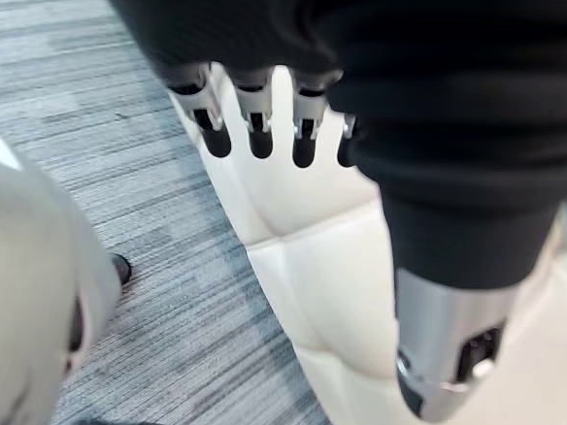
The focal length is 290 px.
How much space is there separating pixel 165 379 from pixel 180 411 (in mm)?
67

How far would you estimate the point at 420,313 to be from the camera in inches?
2.58

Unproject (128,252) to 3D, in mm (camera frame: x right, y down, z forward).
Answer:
(-293, 78, 570)

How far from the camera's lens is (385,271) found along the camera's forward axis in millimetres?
300

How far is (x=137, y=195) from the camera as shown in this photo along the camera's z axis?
0.59 m

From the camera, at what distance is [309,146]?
0.18m

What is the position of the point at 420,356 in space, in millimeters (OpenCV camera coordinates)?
(35, 37, 72)

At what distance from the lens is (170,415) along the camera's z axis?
539 mm

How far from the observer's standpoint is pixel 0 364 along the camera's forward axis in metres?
0.17

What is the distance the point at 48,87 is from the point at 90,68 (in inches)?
3.35

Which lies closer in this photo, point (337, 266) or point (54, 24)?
point (337, 266)

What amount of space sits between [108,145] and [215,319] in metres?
0.40

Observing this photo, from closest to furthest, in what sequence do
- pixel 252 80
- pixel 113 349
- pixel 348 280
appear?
1. pixel 252 80
2. pixel 348 280
3. pixel 113 349

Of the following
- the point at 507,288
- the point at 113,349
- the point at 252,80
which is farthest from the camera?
the point at 113,349

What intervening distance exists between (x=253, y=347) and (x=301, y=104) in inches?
23.12

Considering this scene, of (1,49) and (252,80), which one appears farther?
(1,49)

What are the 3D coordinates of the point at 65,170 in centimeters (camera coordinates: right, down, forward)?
(-39.6, -7.6, 56.1)

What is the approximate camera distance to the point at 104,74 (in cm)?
62.1

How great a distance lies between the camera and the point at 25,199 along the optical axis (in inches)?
8.13

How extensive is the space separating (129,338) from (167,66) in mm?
584

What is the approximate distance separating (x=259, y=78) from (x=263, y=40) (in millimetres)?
57

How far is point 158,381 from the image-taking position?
1.784 feet
